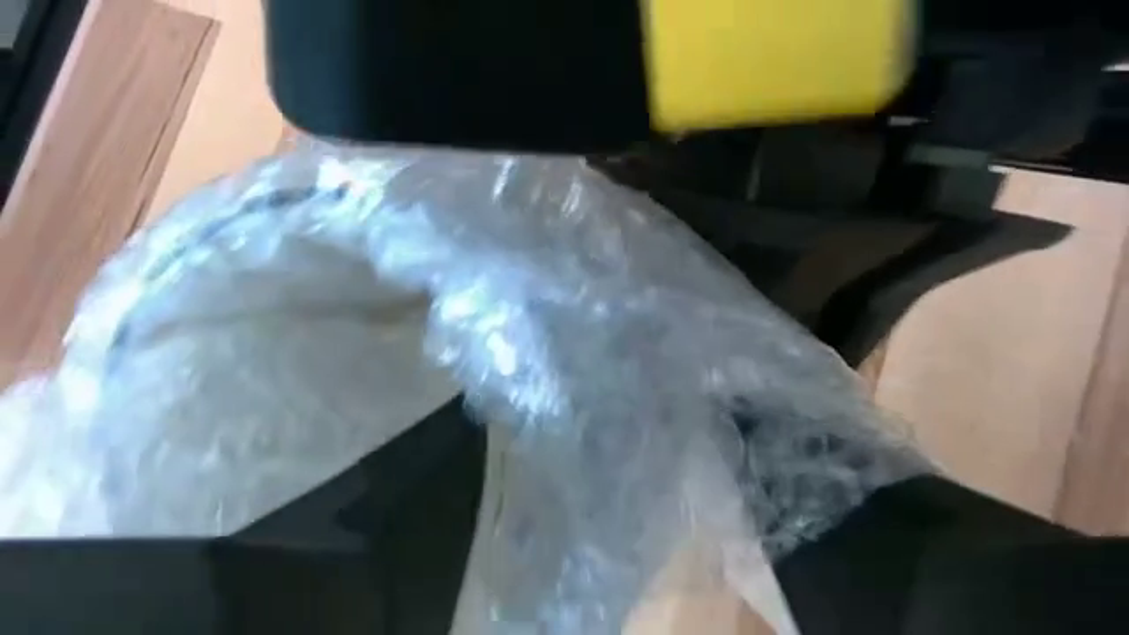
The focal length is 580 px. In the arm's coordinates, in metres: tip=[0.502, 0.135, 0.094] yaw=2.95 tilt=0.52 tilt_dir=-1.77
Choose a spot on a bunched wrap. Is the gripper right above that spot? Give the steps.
Bunched wrap: pixel (583, 353)
Where the gripper would land: (616, 418)
Error right in the picture ≈ -0.007 m
Error up in the picture ≈ 0.010 m
Picture right, in the arm's axes = (cos(yaw), sin(yaw)) = (cos(2.95), sin(2.95)) = (-0.982, 0.190)
Picture up, in the arm's axes = (-sin(yaw), cos(yaw)) = (-0.190, -0.982)
Move = error right · picture right + error up · picture up = -0.007 · (-0.982, 0.190) + 0.010 · (-0.190, -0.982) = (0.005, -0.011) m
Target = tip + move = (0.502, 0.135) + (0.005, -0.011) = (0.507, 0.124) m
Length of the move = √(0.005² + (-0.011)²) = 0.012 m
Lined up (within 0.02 m)? 0.012 < 0.02, so yes
